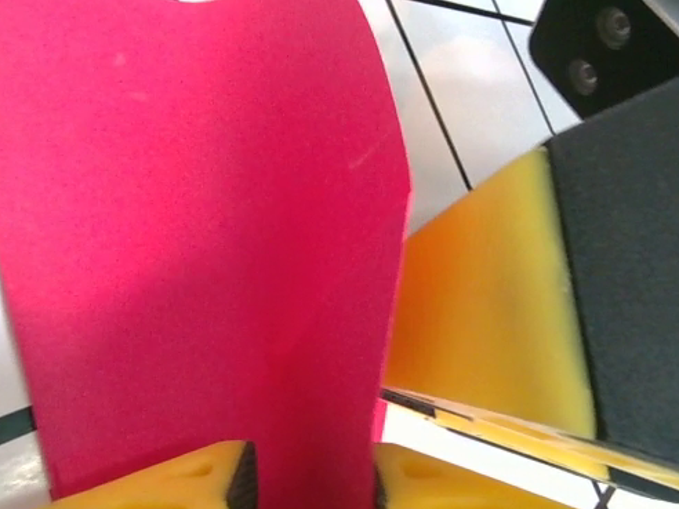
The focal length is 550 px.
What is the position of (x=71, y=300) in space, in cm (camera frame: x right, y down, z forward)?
(-4.7, 0.8, 9.1)

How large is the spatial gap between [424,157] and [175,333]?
11.4cm

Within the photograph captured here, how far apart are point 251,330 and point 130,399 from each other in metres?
0.029

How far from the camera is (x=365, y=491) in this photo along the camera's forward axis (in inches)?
3.11

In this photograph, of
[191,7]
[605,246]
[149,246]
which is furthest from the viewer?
[191,7]

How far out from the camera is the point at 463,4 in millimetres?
254

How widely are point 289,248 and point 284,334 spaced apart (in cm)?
1.8

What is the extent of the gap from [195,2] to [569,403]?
0.415 feet

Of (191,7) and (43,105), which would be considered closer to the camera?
(43,105)

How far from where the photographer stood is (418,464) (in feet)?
0.266

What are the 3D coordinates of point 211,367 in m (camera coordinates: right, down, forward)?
(-0.025, 0.022, 0.104)

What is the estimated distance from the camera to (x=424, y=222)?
6.90 inches

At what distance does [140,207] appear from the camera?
0.106 metres

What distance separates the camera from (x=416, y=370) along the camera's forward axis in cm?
8.0

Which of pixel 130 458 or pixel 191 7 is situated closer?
pixel 130 458

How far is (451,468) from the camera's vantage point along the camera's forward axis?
80 millimetres

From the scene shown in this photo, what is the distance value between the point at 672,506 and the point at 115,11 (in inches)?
10.57

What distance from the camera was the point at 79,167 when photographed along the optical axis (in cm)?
10.0

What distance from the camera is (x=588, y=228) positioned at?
6.6cm

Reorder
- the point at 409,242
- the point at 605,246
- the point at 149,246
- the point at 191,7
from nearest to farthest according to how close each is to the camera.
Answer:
the point at 605,246
the point at 409,242
the point at 149,246
the point at 191,7

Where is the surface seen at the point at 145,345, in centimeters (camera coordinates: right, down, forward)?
(-3.6, 1.7, 9.8)

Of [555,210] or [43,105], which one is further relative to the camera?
[43,105]

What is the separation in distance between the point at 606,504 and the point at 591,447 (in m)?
0.158
